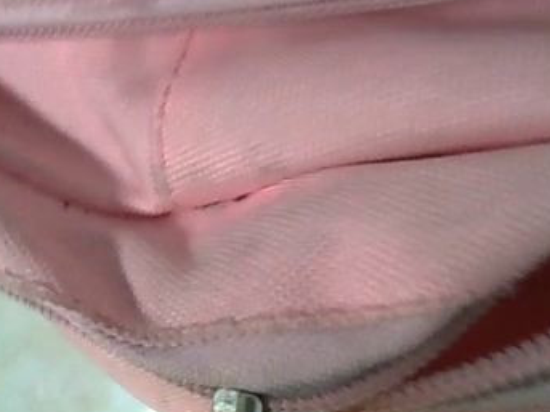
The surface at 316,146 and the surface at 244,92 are 0.014 m apart.
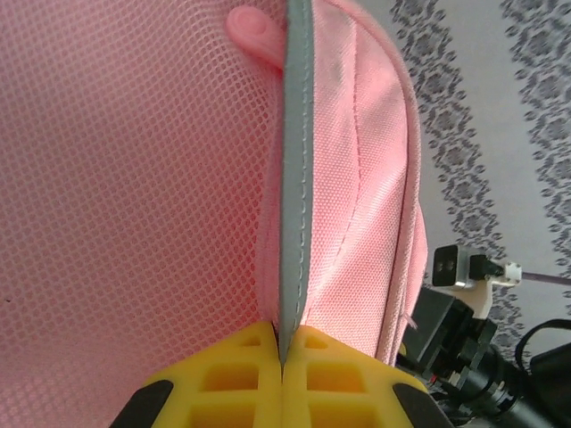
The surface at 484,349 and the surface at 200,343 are 0.251 m apart.
